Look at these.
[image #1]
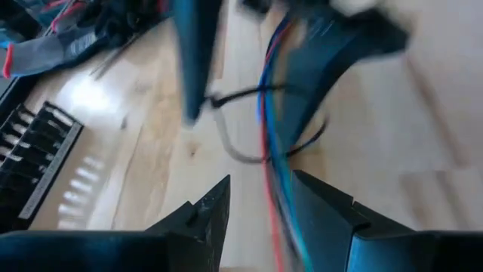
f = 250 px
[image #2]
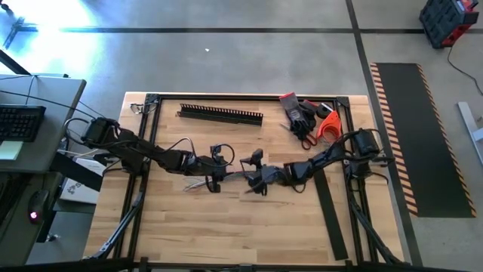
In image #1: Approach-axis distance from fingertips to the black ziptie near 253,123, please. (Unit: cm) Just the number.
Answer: 11.3
